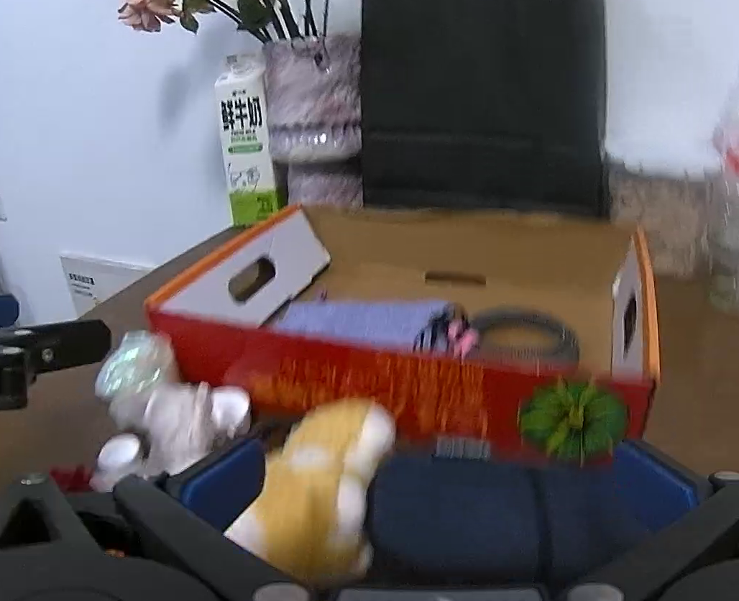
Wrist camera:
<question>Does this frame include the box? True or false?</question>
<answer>True</answer>
